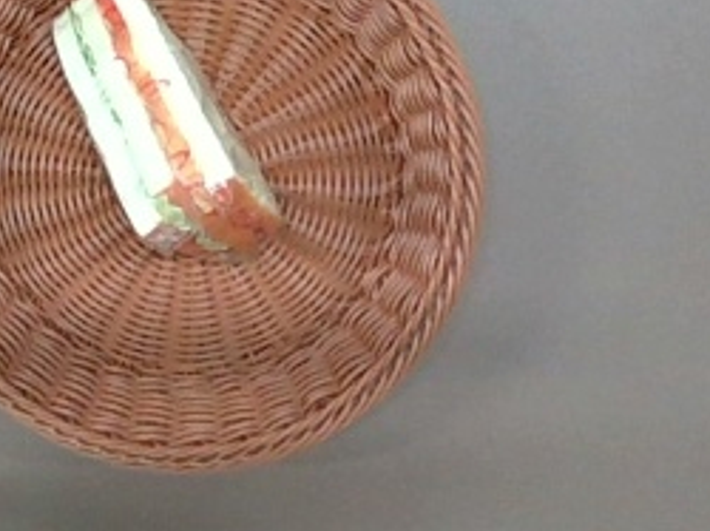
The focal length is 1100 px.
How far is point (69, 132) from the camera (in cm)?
57.1
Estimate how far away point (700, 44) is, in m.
0.57
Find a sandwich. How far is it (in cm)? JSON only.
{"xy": [186, 177], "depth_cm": 46.0}
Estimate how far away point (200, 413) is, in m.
0.58
